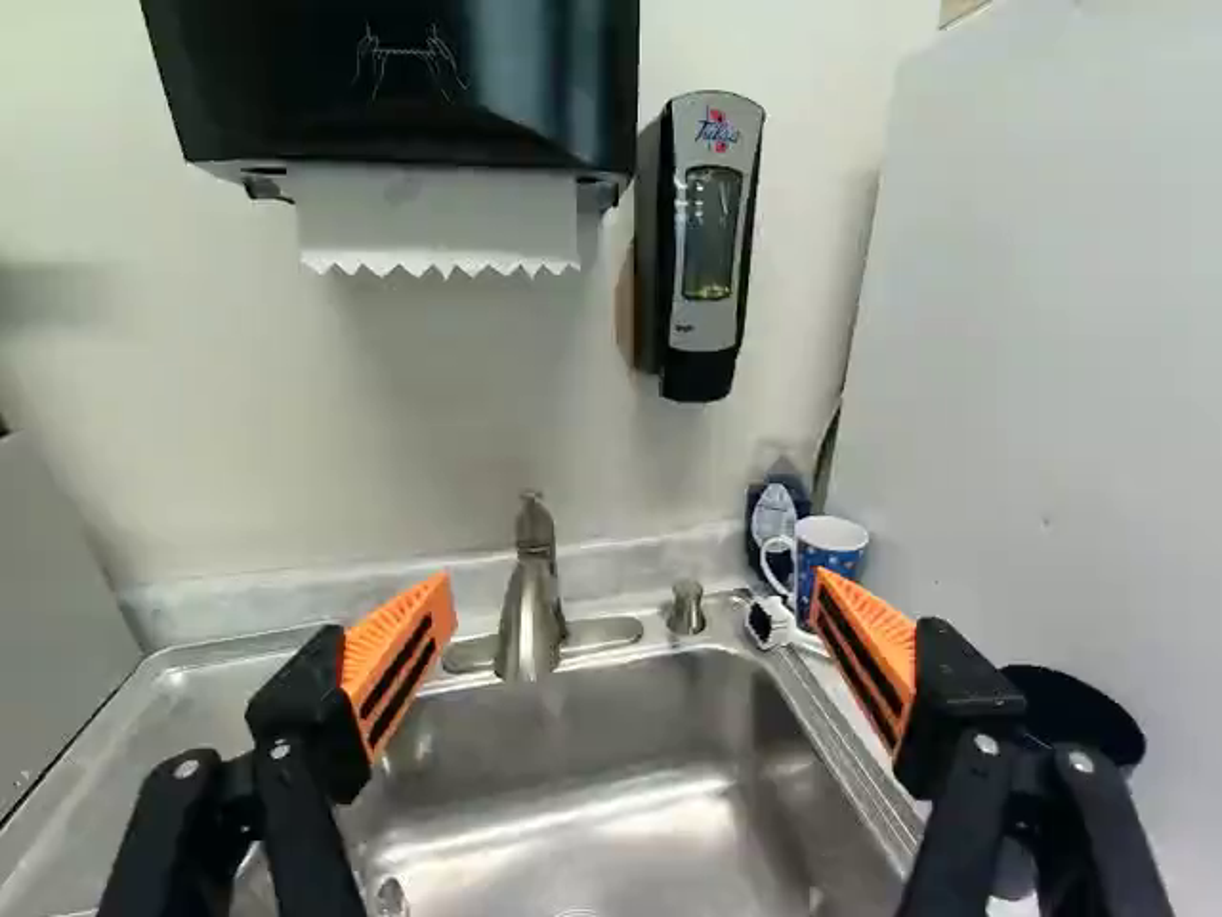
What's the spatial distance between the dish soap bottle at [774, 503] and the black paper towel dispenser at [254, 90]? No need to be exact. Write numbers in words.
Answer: sixty-three centimetres
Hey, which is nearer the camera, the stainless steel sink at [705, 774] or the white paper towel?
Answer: the white paper towel
